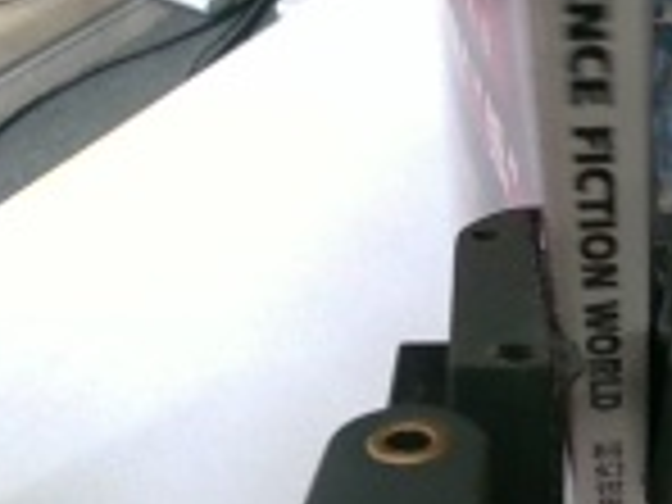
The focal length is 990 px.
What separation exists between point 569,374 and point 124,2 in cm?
210.8

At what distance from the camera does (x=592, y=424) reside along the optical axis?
0.096 metres

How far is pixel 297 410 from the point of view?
352 millimetres

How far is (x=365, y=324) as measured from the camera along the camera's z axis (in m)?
0.375

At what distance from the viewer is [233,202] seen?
44.8 centimetres

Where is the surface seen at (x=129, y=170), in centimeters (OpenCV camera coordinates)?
(-9.1, -3.7, 48.2)

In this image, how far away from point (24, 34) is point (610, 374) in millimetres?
2119

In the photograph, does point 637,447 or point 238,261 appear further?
point 238,261

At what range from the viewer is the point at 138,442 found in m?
0.358

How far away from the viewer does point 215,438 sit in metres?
0.351

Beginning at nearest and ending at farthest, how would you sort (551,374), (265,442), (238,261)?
(551,374) < (265,442) < (238,261)

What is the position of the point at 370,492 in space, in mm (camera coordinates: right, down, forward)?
(3, 17, 69)

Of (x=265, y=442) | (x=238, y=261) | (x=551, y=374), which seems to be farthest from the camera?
(x=238, y=261)

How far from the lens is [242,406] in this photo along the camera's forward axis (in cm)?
36.0

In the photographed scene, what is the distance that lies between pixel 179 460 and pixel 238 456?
0.021 m

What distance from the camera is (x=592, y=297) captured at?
0.290ft

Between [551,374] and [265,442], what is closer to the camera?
[551,374]

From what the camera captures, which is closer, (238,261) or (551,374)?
(551,374)

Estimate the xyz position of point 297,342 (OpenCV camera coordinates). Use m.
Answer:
(-0.013, 0.034, 0.376)

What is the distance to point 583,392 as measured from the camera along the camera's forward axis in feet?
0.309

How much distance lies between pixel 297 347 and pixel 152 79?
1.553 m

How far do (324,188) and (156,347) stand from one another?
103mm

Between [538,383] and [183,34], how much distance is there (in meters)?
1.951
